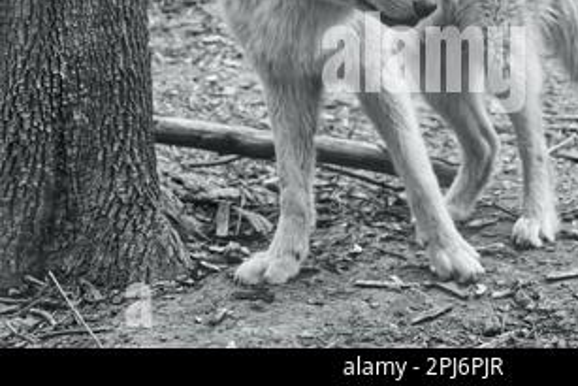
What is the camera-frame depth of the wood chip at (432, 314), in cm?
501.4
